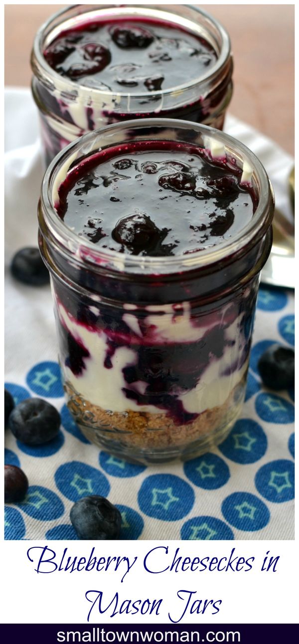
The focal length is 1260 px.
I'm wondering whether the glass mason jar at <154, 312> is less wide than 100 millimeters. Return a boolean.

true

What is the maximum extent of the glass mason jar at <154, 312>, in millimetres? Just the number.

105

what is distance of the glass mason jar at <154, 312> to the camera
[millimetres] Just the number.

371

